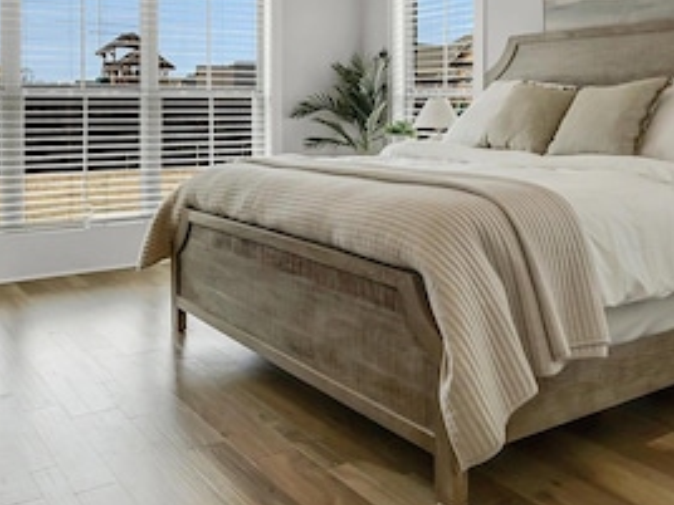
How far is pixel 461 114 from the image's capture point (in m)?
4.85

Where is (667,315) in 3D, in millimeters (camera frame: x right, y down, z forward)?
(1089, 195, 2712)

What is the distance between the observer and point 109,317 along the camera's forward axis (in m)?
4.11

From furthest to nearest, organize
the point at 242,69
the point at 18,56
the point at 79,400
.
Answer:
the point at 242,69
the point at 18,56
the point at 79,400

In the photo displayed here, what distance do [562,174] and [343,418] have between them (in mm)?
1170

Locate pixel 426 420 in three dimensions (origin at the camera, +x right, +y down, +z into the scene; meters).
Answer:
(0.25, 0.45, 2.30)

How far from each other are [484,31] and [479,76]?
293mm

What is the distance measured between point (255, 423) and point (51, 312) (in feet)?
6.11

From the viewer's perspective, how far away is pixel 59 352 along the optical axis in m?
3.56

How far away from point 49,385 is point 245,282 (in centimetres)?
84

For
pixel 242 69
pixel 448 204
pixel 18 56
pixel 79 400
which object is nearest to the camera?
pixel 448 204

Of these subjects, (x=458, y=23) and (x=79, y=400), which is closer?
(x=79, y=400)

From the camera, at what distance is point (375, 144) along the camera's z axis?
601cm

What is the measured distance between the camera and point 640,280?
252cm

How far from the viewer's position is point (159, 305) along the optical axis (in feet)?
14.3

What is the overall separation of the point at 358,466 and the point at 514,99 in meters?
2.25

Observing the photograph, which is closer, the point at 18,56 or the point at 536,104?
the point at 536,104

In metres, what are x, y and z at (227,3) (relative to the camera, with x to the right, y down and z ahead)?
(-0.77, -1.77, 5.54)

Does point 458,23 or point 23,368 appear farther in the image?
point 458,23

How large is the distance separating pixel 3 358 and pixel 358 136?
3285 millimetres

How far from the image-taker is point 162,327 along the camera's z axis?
3.94 metres

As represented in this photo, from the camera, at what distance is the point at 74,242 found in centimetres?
511

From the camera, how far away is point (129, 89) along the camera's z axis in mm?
5218
